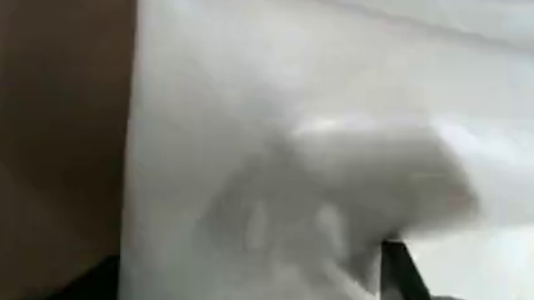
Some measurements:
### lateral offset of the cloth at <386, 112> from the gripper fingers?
Right: 0.034 m

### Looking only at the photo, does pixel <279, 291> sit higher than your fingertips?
No

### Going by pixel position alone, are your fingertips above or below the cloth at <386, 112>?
Below

